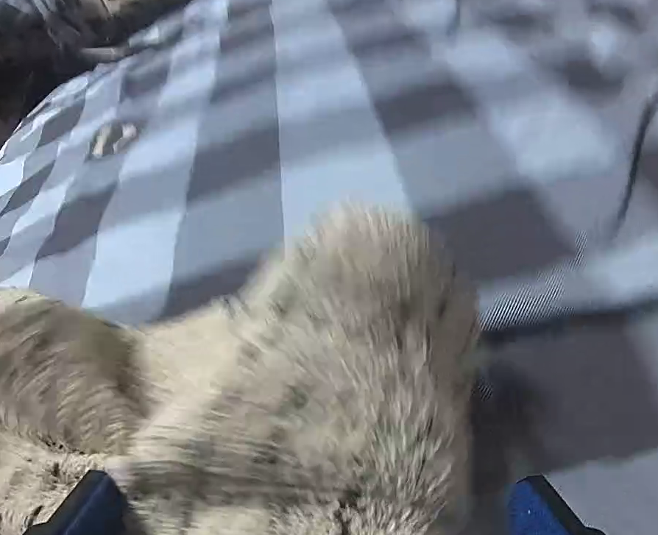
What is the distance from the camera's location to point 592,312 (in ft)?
0.562

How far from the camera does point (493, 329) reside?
0.180 meters

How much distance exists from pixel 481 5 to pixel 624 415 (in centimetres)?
44.7

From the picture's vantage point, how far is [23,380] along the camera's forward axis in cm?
11.6

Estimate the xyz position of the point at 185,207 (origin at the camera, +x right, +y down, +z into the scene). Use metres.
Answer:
(-0.096, -0.043, 0.296)

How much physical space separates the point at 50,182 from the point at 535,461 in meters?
0.519

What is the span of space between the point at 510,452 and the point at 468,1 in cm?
47.8

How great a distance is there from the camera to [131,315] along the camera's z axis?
0.247 metres

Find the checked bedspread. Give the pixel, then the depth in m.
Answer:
[390, 143], 0.276 m

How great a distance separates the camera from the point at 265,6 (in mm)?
579

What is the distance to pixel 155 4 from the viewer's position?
729 mm

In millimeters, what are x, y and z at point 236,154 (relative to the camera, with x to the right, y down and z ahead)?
(-67, -85, 324)

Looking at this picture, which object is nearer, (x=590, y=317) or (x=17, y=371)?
(x=17, y=371)

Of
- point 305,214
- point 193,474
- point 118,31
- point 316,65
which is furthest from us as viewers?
point 118,31

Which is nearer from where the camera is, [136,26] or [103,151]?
[103,151]

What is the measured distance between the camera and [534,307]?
18.0 centimetres

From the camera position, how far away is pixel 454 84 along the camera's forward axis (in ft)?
1.021

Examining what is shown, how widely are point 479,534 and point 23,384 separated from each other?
6.42 inches
